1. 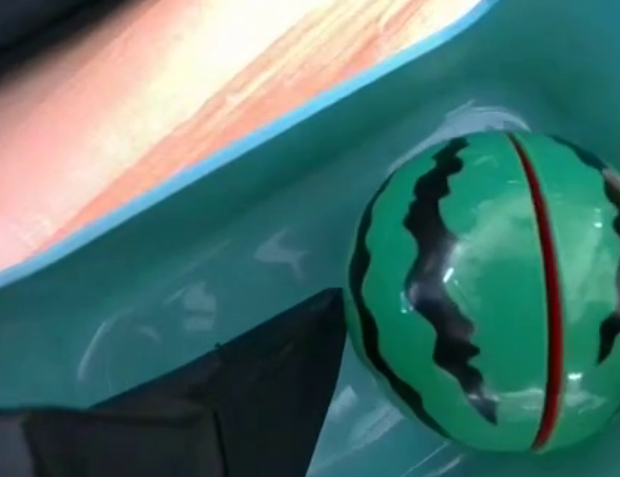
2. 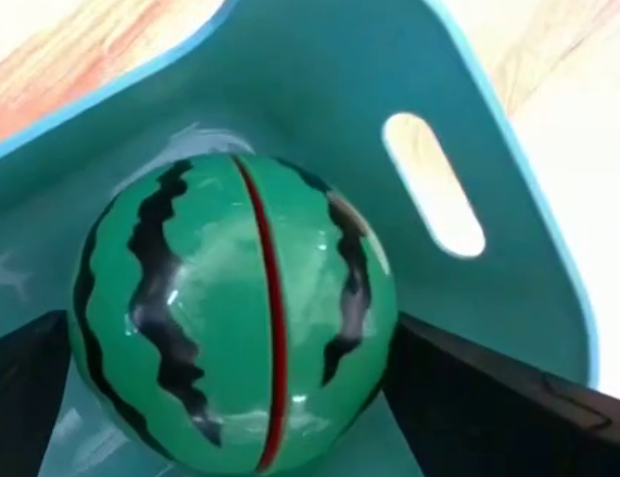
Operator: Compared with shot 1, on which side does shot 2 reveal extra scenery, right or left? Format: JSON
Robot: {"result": "right"}
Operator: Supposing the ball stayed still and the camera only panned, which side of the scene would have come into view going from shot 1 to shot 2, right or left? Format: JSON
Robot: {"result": "right"}
